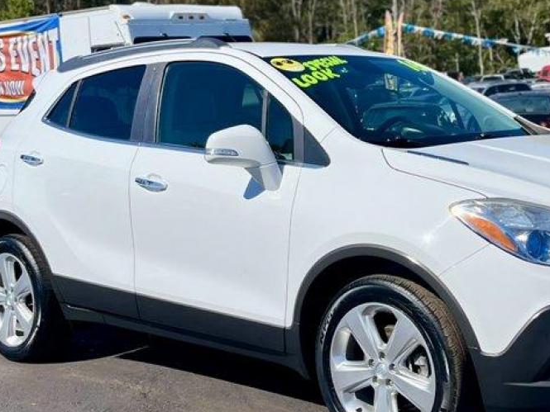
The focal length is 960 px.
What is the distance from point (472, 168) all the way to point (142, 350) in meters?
2.92

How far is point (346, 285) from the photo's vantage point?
158 inches

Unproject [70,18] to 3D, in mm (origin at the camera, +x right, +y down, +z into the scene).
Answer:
(-3037, -2821, 14727)

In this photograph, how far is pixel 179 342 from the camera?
5.46 meters

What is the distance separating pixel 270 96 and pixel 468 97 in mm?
1223

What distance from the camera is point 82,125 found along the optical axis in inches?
214

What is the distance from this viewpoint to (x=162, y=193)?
4.75 metres

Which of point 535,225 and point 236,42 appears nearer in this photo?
point 535,225

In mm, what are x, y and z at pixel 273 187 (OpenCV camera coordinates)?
(-5, -85, 4272)

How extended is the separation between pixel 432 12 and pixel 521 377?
65.0 m

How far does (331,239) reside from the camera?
13.1 feet

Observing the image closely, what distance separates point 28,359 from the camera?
19.1 ft

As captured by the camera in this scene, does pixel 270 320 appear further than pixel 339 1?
No

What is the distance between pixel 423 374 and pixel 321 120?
120 cm

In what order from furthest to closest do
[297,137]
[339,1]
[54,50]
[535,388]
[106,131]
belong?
1. [339,1]
2. [54,50]
3. [106,131]
4. [297,137]
5. [535,388]

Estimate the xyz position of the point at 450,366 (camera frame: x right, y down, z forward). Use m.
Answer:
(0.67, 0.61, 3.67)

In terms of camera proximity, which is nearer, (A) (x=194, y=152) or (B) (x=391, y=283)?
(B) (x=391, y=283)

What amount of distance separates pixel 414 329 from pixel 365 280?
11.2 inches

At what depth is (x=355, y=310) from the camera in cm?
398

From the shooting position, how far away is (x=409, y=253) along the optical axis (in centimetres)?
373

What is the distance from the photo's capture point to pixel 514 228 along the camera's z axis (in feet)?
11.7

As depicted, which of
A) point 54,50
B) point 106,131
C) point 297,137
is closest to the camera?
point 297,137

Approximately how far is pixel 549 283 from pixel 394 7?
1284 inches
